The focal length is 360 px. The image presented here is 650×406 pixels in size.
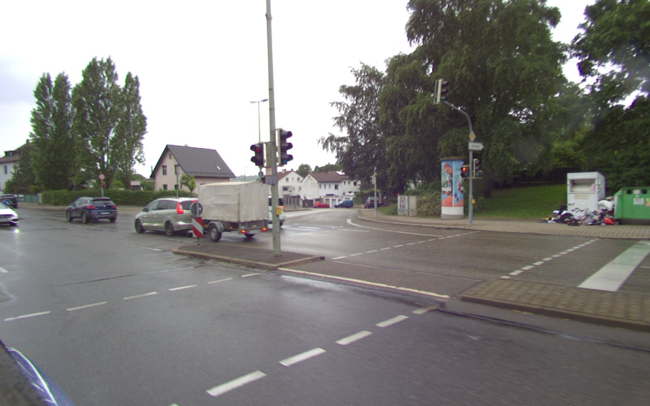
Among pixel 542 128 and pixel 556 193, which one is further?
pixel 556 193

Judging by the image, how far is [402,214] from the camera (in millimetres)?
24959

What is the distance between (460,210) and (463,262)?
12616mm

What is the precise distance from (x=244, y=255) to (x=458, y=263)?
519cm

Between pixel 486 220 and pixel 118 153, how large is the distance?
39.4m

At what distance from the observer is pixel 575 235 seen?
13795mm

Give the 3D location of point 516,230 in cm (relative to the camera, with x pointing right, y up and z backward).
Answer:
(841, -119, -1586)

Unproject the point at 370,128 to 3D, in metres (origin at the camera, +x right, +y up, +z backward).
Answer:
(4.71, 7.50, -37.33)

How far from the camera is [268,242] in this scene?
42.1 feet

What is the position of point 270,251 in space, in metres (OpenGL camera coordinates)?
(-1.48, -1.28, -9.82)

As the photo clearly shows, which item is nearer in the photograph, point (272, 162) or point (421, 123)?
point (272, 162)

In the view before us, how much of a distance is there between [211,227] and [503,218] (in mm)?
15216

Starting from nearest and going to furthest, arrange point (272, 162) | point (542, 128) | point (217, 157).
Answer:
point (272, 162) → point (542, 128) → point (217, 157)

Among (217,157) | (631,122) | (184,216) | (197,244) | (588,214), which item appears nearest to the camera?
(197,244)

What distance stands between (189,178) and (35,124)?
18271 millimetres

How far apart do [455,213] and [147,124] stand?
38191 mm

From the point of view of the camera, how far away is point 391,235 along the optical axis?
49.2 ft

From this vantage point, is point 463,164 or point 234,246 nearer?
point 234,246

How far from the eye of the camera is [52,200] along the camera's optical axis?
43605 mm

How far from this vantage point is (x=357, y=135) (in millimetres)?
37246

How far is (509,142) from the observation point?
20169mm

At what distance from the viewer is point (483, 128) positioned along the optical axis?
22.1 meters

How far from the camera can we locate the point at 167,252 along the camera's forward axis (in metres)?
10.9
